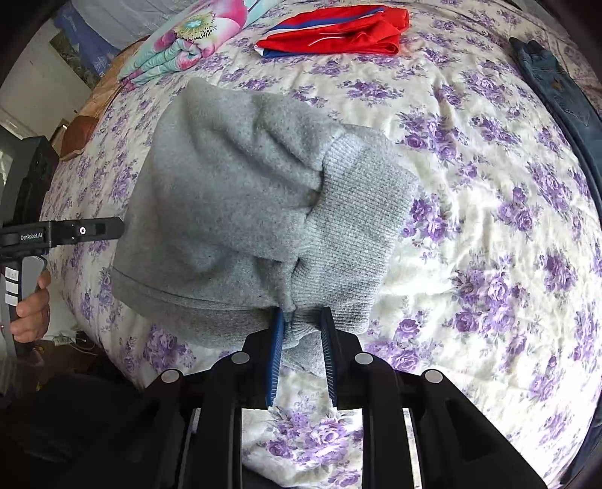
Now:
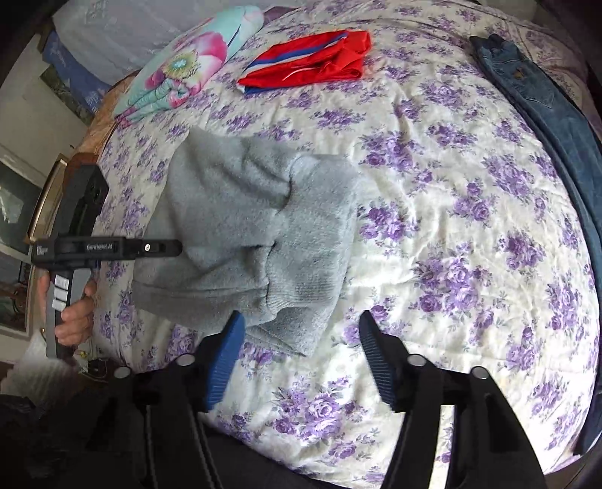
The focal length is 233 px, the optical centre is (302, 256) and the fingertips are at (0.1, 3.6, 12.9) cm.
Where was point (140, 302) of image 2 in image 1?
[114, 291]
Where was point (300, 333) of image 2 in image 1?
[316, 352]
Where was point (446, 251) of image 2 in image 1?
[488, 261]
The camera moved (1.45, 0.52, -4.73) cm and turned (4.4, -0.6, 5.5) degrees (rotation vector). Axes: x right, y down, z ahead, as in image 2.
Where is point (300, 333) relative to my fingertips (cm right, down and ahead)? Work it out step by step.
Same point in image 1: (316, 352)
Lens distortion: small
Without the rotation = (316, 352) rotated by (-4.4, 0.6, -5.5) degrees = (329, 372)
Shift in y = 372 - 333 = 39 px
Pixels from centre = 372 - 256 = 116 px
Depth = (focal length * move down - pixels from centre * move ahead) / shift = (233 * 0.52 - 116 * (-4.73)) / 39 = (121.16 - (-548.68)) / 39 = 669.84 / 39 = 17.2 cm
Right of the camera ≈ -0.2 cm
Down from the camera ≈ 5.9 cm
From the fingertips = (right, down, depth) - fingertips = (-0.2, 5.9, 17.2) - (0.1, 3.6, 12.9) = (-0.3, 2.3, 4.3) cm
Between the fingers? no
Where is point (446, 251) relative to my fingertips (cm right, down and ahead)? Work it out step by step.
Same point in image 1: (488, 261)
Lens distortion: too large to triangulate
Estimated depth ≈ 18.2 cm
Right of the camera ≈ 13.0 cm
Down from the camera ≈ -0.5 cm
From the fingertips = (right, down, depth) - fingertips = (13.0, -0.5, 18.2) - (0.1, 3.6, 12.9) = (12.9, -4.1, 5.3) cm
Between the fingers? no
